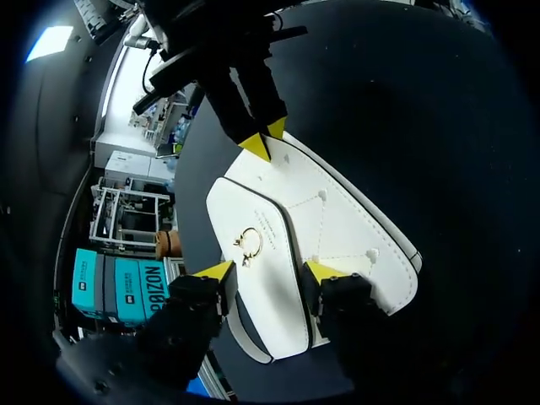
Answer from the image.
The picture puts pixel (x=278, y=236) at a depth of 13.3 cm.
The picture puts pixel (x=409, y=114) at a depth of 9.0 cm.
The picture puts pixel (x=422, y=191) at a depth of 8.5 cm.
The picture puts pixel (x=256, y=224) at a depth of 15.3 cm.
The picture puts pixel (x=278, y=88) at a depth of 21.2 cm.
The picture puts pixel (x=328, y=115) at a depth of 14.8 cm.
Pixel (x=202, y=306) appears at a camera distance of 6.5 cm.
